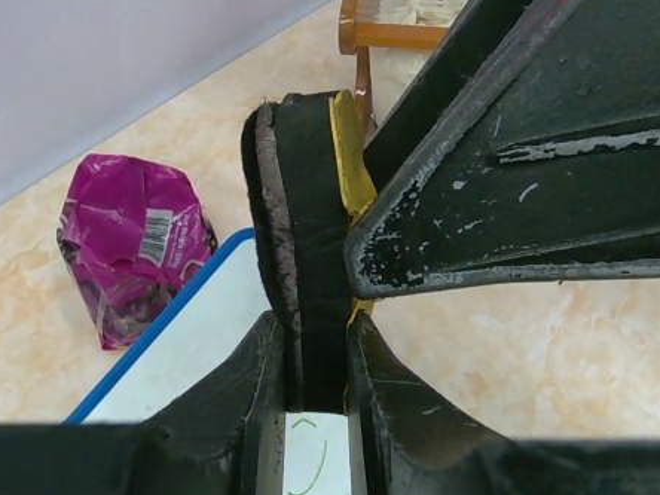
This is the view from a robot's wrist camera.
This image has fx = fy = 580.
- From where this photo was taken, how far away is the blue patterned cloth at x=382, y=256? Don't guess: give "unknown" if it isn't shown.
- unknown
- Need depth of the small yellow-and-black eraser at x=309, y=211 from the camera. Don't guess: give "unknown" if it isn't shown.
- 11.6 cm
